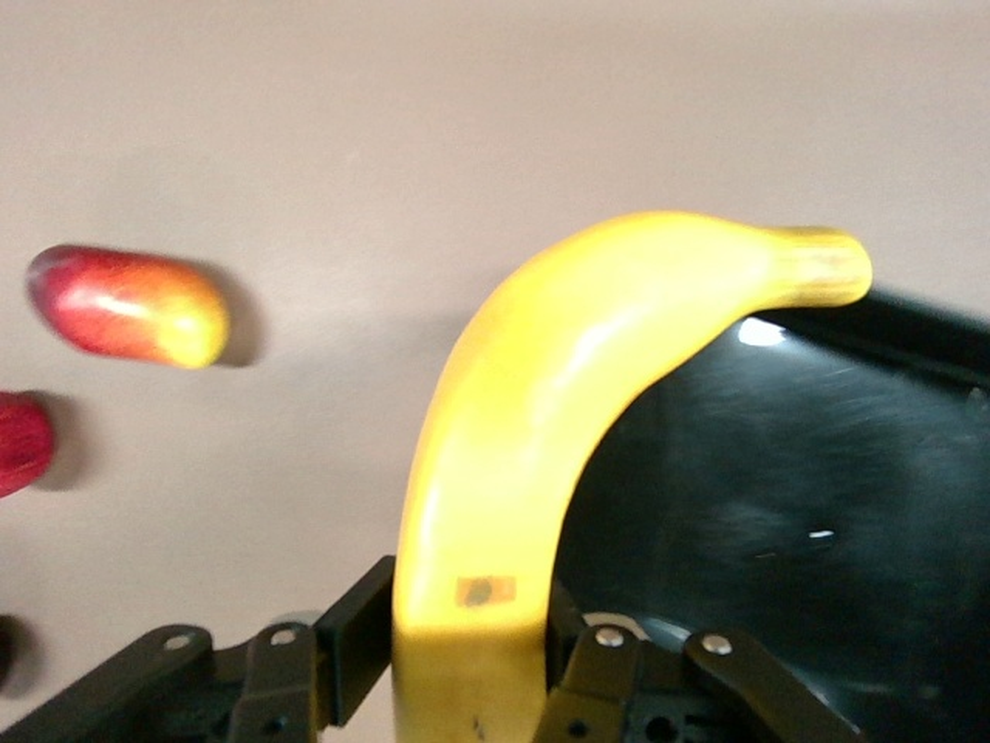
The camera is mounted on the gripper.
[INFO] breadth of the red-yellow mango: 2.4 inches
[INFO] the black box depth estimate: 13.1 inches
[INFO] farther from camera (the red-yellow mango vs the long yellow banana): The red-yellow mango
[INFO] length of the red-yellow mango: 4.4 inches
